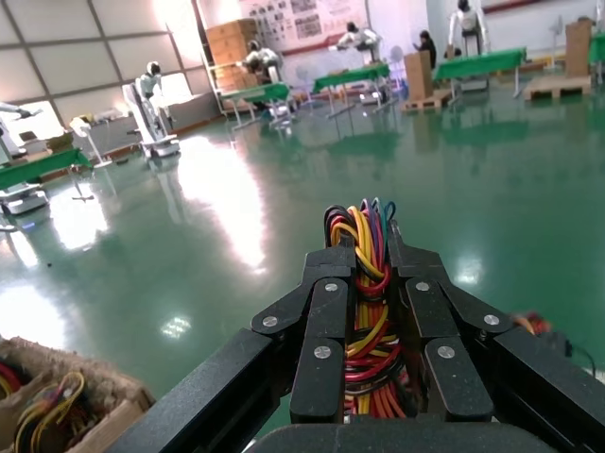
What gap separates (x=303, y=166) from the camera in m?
4.98

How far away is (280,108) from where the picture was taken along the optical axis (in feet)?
30.16

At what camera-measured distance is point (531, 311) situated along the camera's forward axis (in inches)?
72.48

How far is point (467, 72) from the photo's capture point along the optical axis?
629.1 cm

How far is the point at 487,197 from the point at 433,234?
2.402 ft

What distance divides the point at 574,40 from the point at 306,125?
14.234 ft

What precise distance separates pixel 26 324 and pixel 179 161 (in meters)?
4.17

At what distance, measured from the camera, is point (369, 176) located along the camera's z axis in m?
4.17

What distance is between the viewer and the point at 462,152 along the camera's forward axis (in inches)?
169.04

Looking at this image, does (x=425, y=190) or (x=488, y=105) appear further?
(x=488, y=105)

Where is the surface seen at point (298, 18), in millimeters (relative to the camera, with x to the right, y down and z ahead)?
(-76, -4449, 8832)

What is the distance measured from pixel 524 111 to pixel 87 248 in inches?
213.80

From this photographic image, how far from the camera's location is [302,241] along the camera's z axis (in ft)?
10.26

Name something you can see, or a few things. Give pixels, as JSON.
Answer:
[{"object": "wires", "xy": [366, 322]}]

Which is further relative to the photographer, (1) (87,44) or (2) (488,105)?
(1) (87,44)

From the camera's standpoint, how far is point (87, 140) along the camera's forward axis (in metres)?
7.62

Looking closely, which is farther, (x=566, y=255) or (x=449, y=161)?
(x=449, y=161)

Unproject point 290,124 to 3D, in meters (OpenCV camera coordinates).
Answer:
(-0.204, -1.913, 7.756)
